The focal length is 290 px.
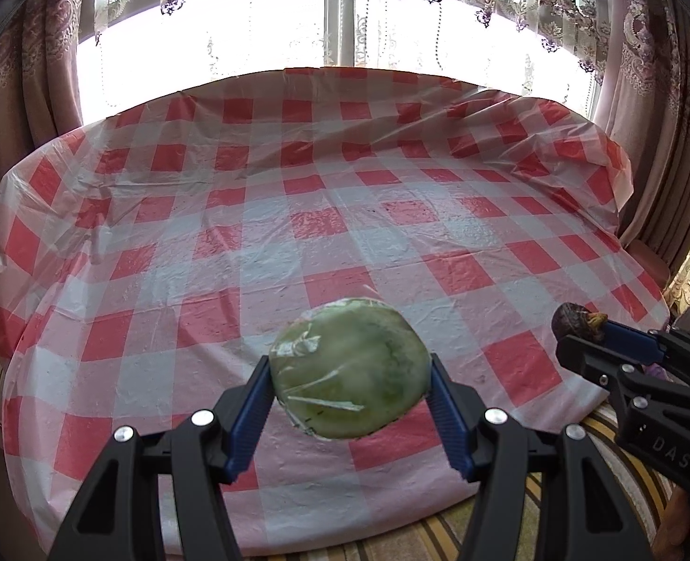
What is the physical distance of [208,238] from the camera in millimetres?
300

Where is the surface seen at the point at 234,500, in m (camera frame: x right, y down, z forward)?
(-0.063, 0.123, 0.119)

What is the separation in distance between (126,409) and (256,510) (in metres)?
0.121

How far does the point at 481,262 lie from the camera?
270mm

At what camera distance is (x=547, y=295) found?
23.7 cm

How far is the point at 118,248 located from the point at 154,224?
6.2 centimetres

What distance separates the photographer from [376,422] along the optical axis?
9.5cm

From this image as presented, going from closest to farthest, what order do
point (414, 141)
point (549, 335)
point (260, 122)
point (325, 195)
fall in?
1. point (549, 335)
2. point (325, 195)
3. point (260, 122)
4. point (414, 141)

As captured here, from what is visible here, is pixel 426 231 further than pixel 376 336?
Yes

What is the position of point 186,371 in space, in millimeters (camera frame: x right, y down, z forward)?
(-115, 65, 181)

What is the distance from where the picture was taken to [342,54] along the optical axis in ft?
1.760

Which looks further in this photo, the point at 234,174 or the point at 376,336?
the point at 234,174

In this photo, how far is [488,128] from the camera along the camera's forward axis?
0.485 m

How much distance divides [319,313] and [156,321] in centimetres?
18.5

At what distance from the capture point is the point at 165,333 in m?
0.204

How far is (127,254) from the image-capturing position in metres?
0.284

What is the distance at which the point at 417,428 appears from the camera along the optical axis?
15.5cm

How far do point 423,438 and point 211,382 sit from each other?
0.473 ft

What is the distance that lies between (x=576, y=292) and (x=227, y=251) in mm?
376

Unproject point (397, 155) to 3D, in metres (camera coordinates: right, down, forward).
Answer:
(0.095, -0.231, 0.495)

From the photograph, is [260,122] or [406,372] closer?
[406,372]

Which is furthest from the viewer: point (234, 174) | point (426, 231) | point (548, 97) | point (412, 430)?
point (548, 97)

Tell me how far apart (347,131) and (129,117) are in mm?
427
